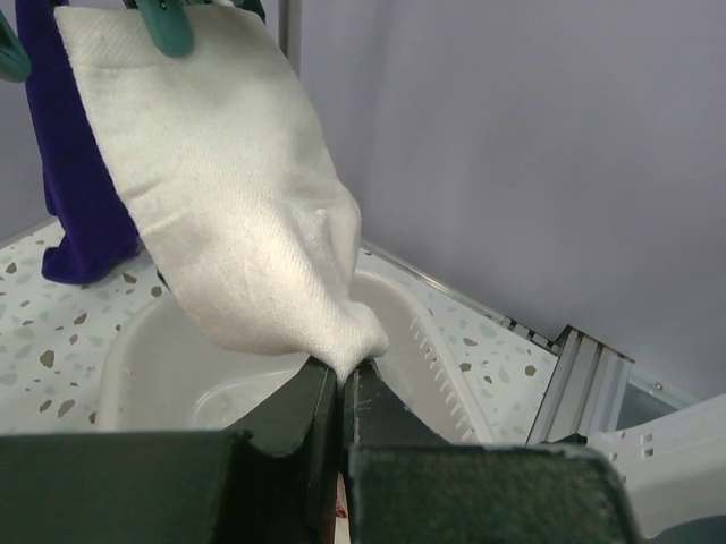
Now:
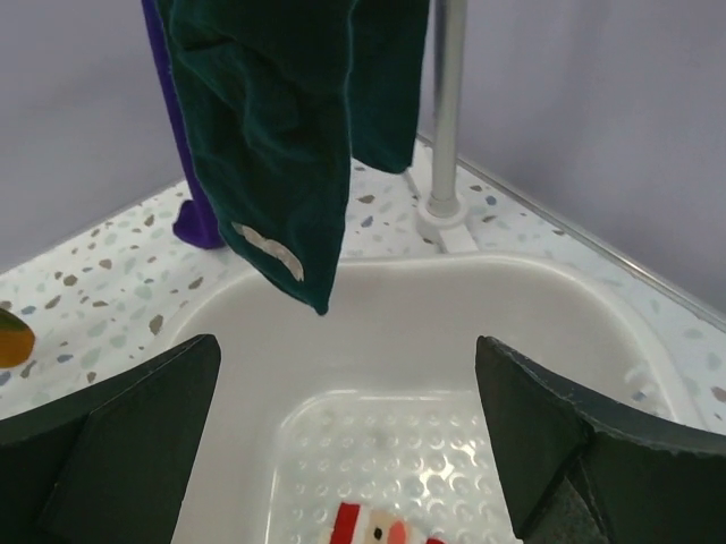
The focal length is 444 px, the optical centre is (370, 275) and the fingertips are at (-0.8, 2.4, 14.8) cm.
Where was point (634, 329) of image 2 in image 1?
[413, 301]
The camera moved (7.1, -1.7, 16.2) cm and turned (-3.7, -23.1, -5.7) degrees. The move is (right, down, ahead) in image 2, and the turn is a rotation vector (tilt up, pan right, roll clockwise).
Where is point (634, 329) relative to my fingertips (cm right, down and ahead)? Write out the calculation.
Same point in image 1: (413, 301)
Lens distortion: small
Without the rotation = (413, 301) rotated by (3.7, 23.1, 5.7) degrees = (610, 288)
Disparity in y = 288 − 329 = -41 px
Pixels from centre = 288 − 275 = 13 px
Depth = (focal length × move down − pixels from centre × move ahead) / disparity = (444 × (-1.7) − 13 × 16.2) / (-41) = (-754.8 − 210.6) / (-41) = -965.4 / (-41) = 23.5 cm
Right of the camera ≈ 14.1 cm
Down from the camera ≈ 2.9 cm
Offset = (right, down, depth) − fingertips = (14.1, 2.9, 23.5) − (-0.8, 2.4, 14.8) = (14.9, 0.5, 8.7) cm
Between the fingers? no
